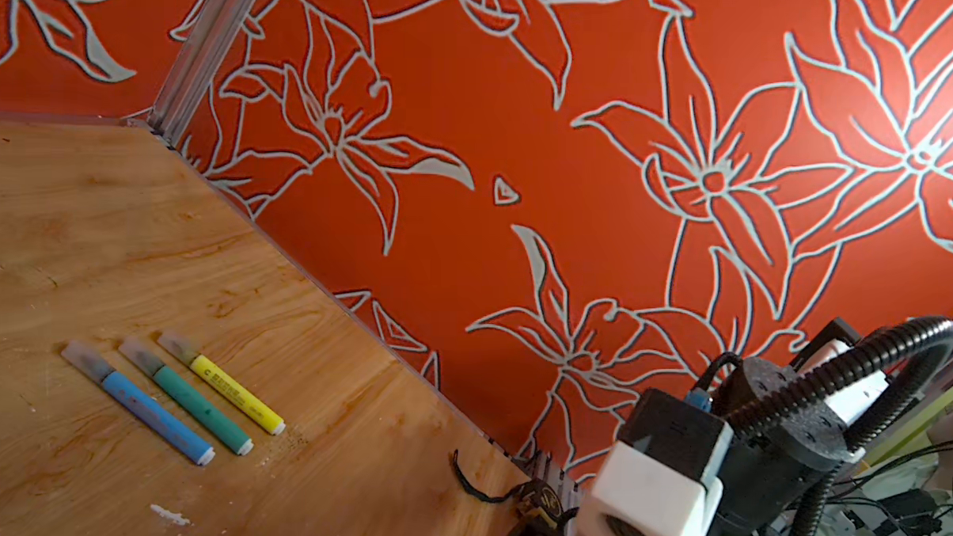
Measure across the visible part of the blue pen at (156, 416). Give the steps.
Actual size ≈ 13.9 cm
Endpoints: (67, 344), (210, 460)
Apparent size = √((210 − 67)² + (460 − 344)²) = 184 px
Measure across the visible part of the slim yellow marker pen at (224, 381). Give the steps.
Actual size ≈ 14.0 cm
Endpoints: (161, 331), (283, 429)
Apparent size = √((283 − 161)² + (429 − 331)²) = 156 px
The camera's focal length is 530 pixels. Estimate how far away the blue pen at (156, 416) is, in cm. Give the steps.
Depth = focal length × actual size / apparent size = 530 × 13.9 / 184 = 40.0 cm
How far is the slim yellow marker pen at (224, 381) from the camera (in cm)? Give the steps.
Depth = focal length × actual size / apparent size = 530 × 14.0 / 156 = 47.6 cm
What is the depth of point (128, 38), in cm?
65.0
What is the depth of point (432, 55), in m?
0.72
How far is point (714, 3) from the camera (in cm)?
65.5
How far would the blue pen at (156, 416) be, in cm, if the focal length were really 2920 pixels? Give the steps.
Depth = focal length × actual size / apparent size = 2920 × 13.9 / 184 = 220.6 cm
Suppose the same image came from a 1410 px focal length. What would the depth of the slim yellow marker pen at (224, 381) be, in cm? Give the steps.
Depth = focal length × actual size / apparent size = 1410 × 14.0 / 156 = 126.5 cm
